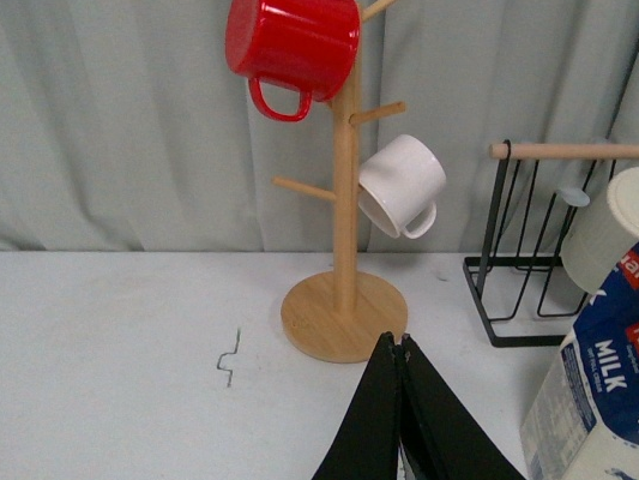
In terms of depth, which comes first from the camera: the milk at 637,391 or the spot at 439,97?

The milk at 637,391

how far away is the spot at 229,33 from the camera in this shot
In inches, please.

Approximately 12.7 inches

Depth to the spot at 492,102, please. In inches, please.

Approximately 17.7 inches

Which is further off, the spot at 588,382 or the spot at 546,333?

The spot at 546,333

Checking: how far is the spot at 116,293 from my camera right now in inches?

Approximately 20.6 inches

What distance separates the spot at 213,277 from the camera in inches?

Approximately 21.4 inches

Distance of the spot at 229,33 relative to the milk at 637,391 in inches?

Approximately 12.7 inches

